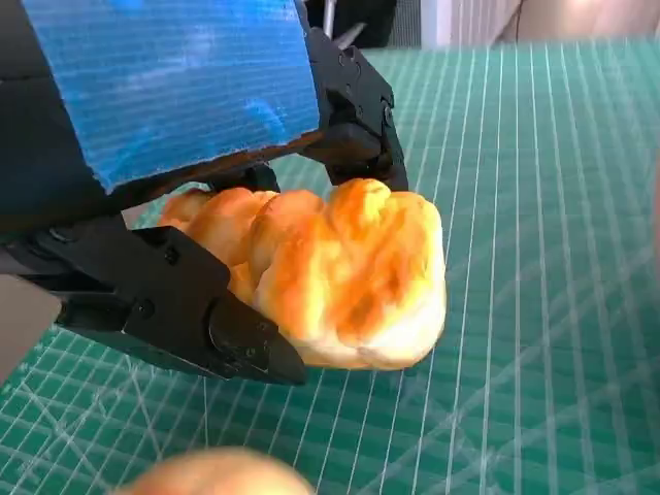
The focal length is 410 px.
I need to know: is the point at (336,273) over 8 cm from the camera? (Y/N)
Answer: Y
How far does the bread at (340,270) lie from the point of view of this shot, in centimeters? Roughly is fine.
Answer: 12 cm
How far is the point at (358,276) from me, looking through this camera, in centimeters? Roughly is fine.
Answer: 12 cm
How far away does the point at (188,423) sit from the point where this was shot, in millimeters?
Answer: 148 mm
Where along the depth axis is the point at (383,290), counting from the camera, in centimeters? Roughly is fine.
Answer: 12 cm
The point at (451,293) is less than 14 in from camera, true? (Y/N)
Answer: Y
